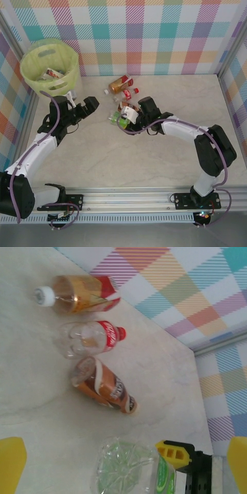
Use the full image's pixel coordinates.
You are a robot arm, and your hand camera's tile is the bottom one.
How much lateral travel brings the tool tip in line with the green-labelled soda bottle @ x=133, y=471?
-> right by 0.7 cm
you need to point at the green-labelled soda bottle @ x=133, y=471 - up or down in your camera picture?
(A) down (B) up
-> (A)
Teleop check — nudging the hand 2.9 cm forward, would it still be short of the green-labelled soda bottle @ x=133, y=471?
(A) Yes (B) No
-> (A)
